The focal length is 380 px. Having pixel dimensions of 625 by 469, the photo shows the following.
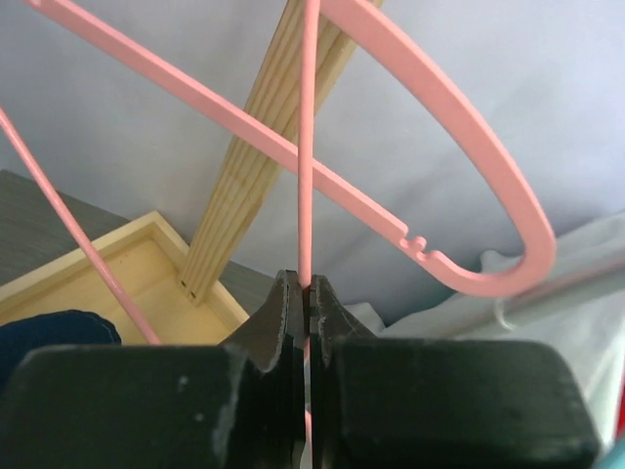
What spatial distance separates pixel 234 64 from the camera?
0.35 m

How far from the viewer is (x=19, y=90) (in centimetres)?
42.2

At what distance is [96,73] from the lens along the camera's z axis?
0.39 m

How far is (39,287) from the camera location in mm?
449

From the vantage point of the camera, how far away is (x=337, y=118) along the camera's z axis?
37.6 centimetres

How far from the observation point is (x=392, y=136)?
380 millimetres

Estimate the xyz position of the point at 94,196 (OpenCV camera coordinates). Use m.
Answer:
(-0.313, -0.057, 0.544)

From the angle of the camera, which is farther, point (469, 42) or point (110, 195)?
point (110, 195)

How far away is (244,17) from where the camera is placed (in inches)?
12.33

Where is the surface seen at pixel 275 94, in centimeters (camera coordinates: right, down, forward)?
(-2.6, -9.8, 26.4)

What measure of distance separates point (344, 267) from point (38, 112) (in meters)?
0.43

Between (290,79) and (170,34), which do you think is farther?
(170,34)

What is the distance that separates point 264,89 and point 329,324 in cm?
21.9

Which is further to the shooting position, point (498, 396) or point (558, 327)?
point (558, 327)

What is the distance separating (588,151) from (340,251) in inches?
11.94

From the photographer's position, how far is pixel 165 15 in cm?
32.5

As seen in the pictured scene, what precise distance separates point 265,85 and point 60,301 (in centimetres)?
39.6

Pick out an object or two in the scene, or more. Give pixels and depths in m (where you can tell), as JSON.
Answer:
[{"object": "pink plastic hanger", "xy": [310, 147]}, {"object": "slanted wooden rack post", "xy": [250, 170], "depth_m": 0.323}]
